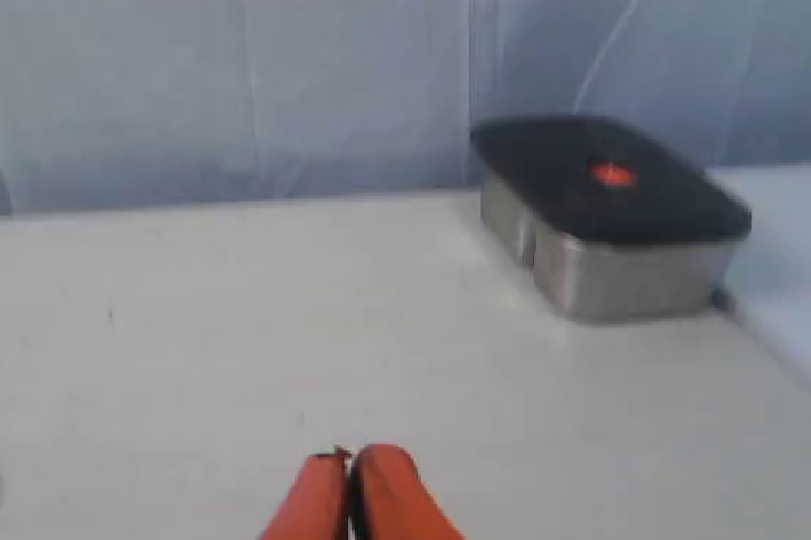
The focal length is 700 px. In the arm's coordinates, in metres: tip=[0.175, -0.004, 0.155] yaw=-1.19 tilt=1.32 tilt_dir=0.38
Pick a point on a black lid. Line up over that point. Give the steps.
Black lid: pixel (603, 215)
Going straight down, the gripper lands: below the picture
Error right in the picture ≈ 0.181 m
Error up in the picture ≈ 0.361 m
Picture right, in the arm's axes = (cos(yaw), sin(yaw)) = (cos(-1.19), sin(-1.19)) = (0.372, -0.928)
Picture up, in the arm's axes = (-sin(yaw), cos(yaw)) = (0.928, 0.372)
Move = error right × picture right + error up × picture up = 0.181 × (0.372, -0.928) + 0.361 × (0.928, 0.372) = (0.402, -0.034) m
New position = tip + move = (0.175, -0.004) + (0.402, -0.034) = (0.577, -0.038) m
Length of the move = √(0.402² + (-0.034)²) = 0.403 m
Lined up already (within 0.02 m)? 0.403 ≥ 0.02, so no
